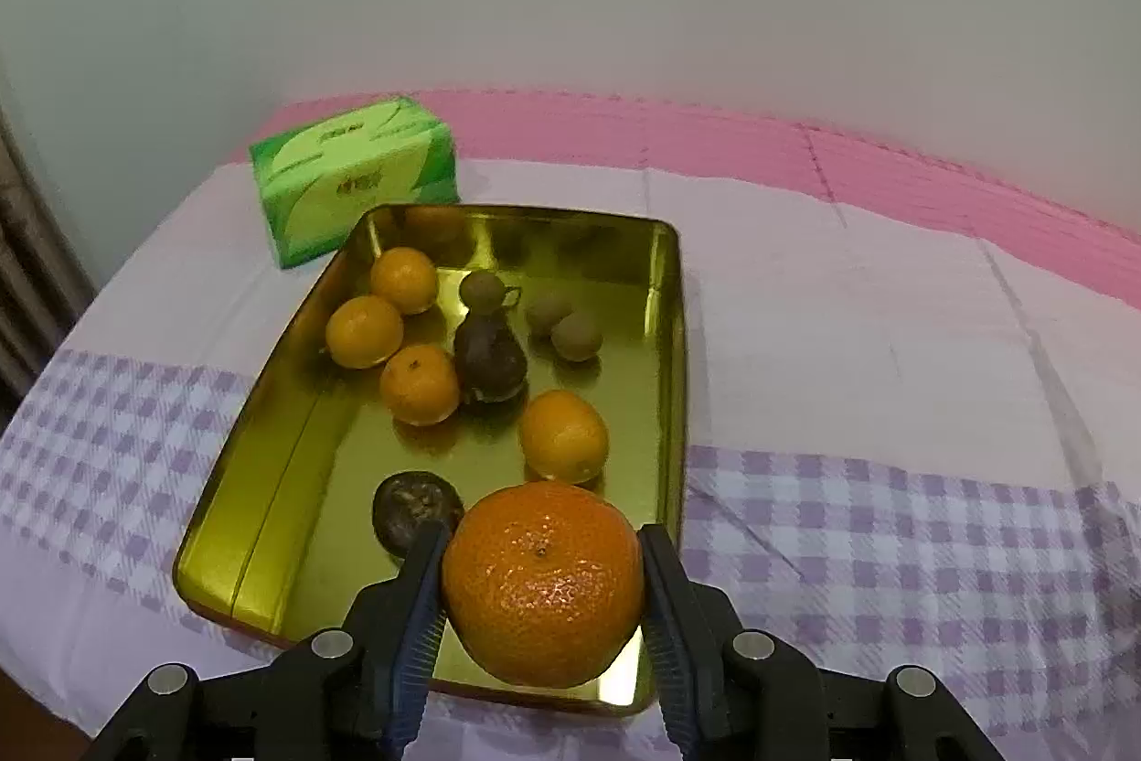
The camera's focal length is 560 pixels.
Q1. On a centred gripper, which side is a bumper pad against the green tissue box seen at (356,179) least needed, right or left?
A1. right

Q2. Is the green tissue box seen at (356,179) closer to the image's right edge than to its left edge?
A2. no

